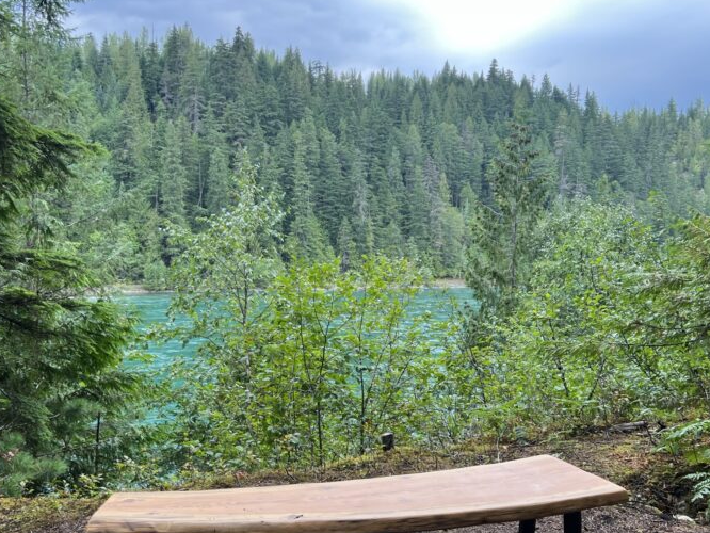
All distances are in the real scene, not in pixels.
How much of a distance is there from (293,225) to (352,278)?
1842 inches

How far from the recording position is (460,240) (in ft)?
175

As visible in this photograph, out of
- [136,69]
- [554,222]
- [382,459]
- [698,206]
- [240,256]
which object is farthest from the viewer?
[136,69]

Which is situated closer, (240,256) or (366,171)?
(240,256)

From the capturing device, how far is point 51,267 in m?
4.33

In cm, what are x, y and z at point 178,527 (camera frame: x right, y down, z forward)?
(-55, 82, 182)

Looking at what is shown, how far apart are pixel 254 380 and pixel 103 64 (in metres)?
88.1

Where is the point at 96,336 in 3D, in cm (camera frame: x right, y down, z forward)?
(-197, 54, 449)

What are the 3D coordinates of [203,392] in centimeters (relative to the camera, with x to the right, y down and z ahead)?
(-145, 121, 560)

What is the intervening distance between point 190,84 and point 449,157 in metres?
35.3

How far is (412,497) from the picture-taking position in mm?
2136

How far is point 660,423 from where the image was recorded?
4.51 metres

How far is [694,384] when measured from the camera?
4603mm

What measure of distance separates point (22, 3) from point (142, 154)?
42423 millimetres

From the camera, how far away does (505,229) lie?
19104mm

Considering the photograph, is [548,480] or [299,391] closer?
[548,480]

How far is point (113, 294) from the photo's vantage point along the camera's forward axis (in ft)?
32.3

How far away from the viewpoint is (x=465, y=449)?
4629 mm

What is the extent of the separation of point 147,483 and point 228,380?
1.34 metres

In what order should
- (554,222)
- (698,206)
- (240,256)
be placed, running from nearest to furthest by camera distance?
(240,256)
(554,222)
(698,206)

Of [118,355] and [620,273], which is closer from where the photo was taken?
[118,355]

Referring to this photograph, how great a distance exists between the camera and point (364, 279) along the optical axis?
16.3 ft

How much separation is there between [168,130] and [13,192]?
187 feet
